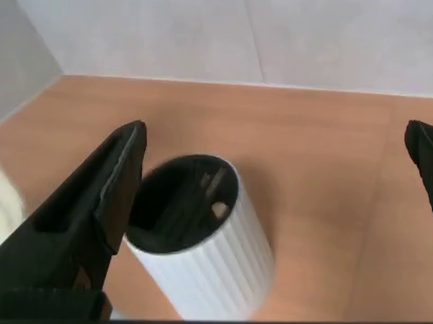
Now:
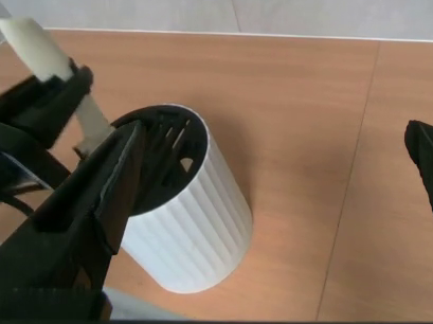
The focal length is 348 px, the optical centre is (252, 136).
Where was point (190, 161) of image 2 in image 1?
[222, 205]
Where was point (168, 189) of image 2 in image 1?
[204, 230]
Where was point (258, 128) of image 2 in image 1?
[281, 174]
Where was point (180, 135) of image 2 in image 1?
[213, 180]
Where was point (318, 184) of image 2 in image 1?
[337, 231]
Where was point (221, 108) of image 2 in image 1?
[246, 154]
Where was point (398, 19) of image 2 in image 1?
[413, 76]
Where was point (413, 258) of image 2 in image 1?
[430, 308]
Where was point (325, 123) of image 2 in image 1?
[344, 172]
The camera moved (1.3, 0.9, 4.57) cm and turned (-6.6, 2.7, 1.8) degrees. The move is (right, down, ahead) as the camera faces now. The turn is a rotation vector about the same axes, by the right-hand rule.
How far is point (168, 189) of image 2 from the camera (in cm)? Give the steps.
Same point in image 1: (204, 230)
Lens distortion: small
Corrected for the turn = (204, 230) rotated by (6.6, -2.7, -1.8) degrees = (191, 190)
Parallax in x = 191 − 168 = 23 px
Pixels from centre = 191 − 252 = -61 px
Depth = (focal length × move right − pixels from centre × move ahead) ÷ parallax = (348 × 1.3 − (-61) × 4.57) ÷ 23 = (452.4 − (-278.77)) ÷ 23 = 731.17 ÷ 23 = 31.8 cm
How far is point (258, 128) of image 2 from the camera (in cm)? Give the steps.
Same point in image 1: (281, 174)
Lens distortion: small
Corrected for the turn = (281, 174) rotated by (6.6, -2.7, -1.8) degrees = (265, 133)
Parallax in x = 265 − 258 = 7 px, too small to triangulate
Estimated depth ≈ 63.4 cm
